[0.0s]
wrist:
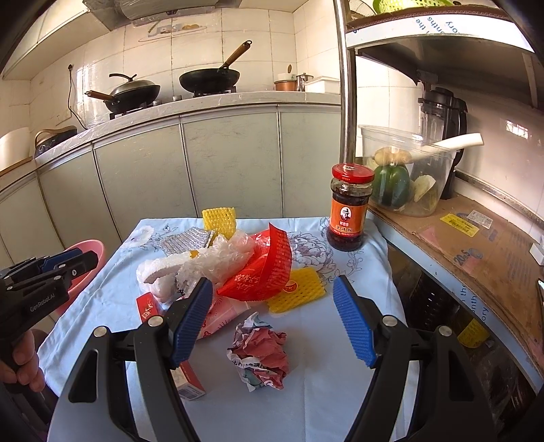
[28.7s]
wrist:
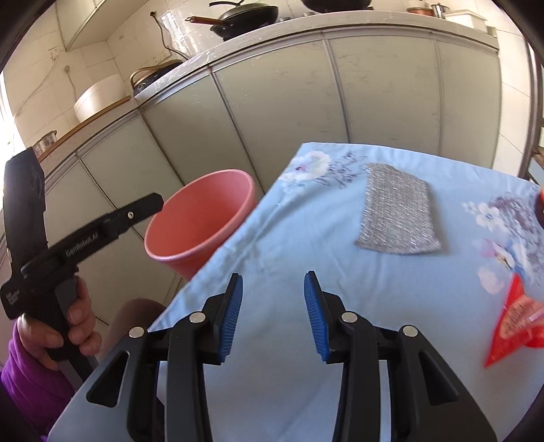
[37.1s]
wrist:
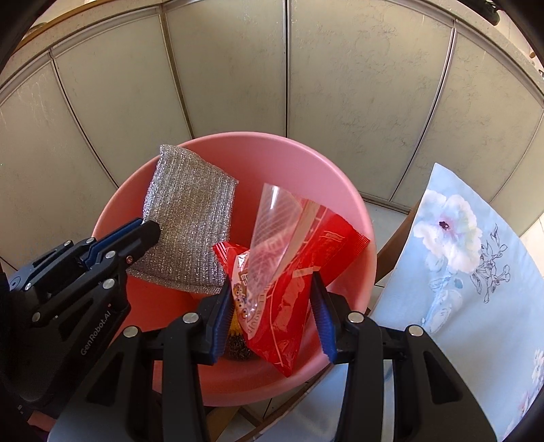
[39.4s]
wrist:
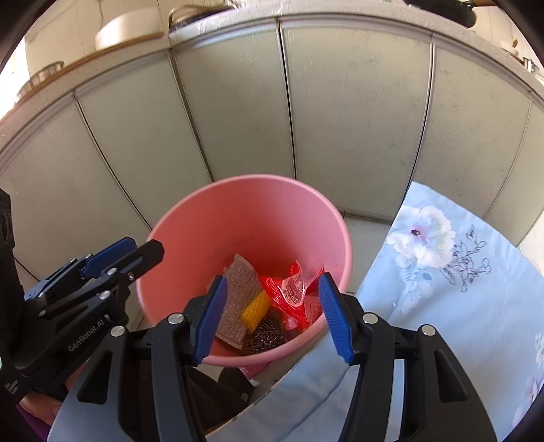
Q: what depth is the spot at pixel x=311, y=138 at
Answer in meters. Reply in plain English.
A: It's roughly 0.595 m from the lens.
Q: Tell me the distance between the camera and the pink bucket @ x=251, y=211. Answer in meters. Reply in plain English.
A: Maybe 0.298 m.
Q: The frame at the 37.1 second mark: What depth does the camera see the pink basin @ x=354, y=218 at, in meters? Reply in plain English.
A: The camera is 0.140 m from the pink basin @ x=354, y=218.
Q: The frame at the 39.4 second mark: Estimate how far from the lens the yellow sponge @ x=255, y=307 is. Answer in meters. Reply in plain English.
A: The camera is 0.278 m from the yellow sponge @ x=255, y=307.
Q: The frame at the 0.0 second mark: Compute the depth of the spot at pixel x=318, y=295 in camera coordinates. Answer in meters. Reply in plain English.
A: About 0.256 m from the camera.
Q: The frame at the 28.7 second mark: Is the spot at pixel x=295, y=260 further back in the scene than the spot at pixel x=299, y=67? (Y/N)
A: N
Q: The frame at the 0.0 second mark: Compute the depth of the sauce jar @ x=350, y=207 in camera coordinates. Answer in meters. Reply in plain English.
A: Maybe 0.295 m.
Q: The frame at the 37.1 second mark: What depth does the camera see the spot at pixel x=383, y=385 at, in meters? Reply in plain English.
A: Roughly 0.041 m.
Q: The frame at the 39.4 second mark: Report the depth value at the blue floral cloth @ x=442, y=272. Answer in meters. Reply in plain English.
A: That's 0.145 m.
